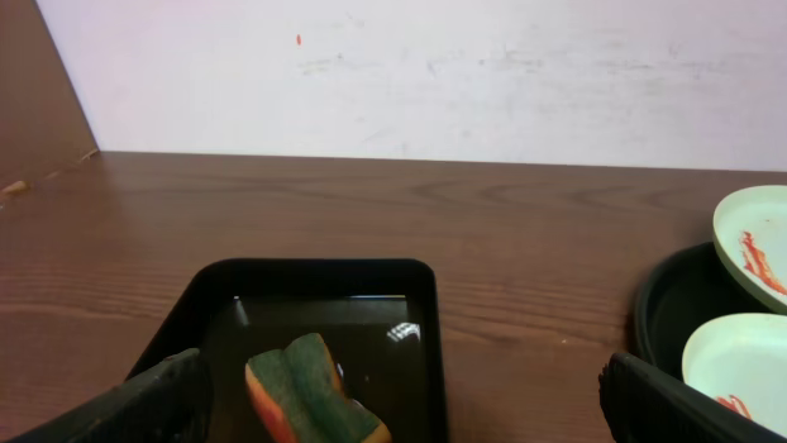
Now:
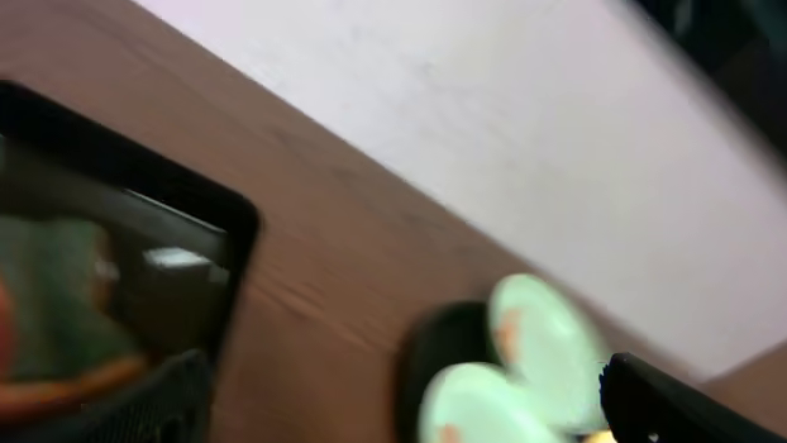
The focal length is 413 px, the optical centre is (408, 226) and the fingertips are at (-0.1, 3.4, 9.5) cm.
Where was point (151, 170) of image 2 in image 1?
[337, 276]
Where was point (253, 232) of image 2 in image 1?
[433, 283]
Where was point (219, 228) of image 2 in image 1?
[398, 295]
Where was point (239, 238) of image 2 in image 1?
[419, 295]
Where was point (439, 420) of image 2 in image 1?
[709, 395]
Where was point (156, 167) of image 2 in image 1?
[337, 272]
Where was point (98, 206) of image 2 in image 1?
[315, 319]
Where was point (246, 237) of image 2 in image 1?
[427, 291]
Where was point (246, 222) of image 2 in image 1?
[421, 279]
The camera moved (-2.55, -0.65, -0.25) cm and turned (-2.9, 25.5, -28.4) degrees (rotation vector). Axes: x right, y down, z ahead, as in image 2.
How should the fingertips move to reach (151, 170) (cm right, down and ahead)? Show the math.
In image 1: (337, 276)
Lens distortion: small
With the camera's turn undone = (337, 276) rotated by (2.9, -25.5, 28.4) degrees = (111, 164)
Parallax in x = 111 - 151 = -40 px
Pixels from centre = 111 - 408 = -297 px
Depth = (focal length * move right - pixels from centre * move ahead) / parallax = (413 * (-2.55) - (-297) * (-0.25)) / (-40) = (-1053.15 - 74.25) / (-40) = -1127.4 / (-40) = 28.2 cm
Right of the camera: about -17.8 cm
Down from the camera: about -3.9 cm
From the fingertips = (right, down, depth) - fingertips = (-17.8, -3.9, 28.2) - (-0.1, 3.4, 9.5) = (-17.7, -7.3, 18.7) cm
Between the fingers? no
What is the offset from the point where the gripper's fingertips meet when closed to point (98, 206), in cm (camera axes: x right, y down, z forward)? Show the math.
In image 1: (315, 319)
Lens distortion: too large to triangulate
Estimated depth: about 26.5 cm
Right of the camera: about -20.3 cm
Down from the camera: about -1.3 cm
From the fingertips = (right, down, depth) - fingertips = (-20.3, -1.3, 26.5) - (-0.1, 3.4, 9.5) = (-20.2, -4.7, 17.0) cm
Between the fingers? no
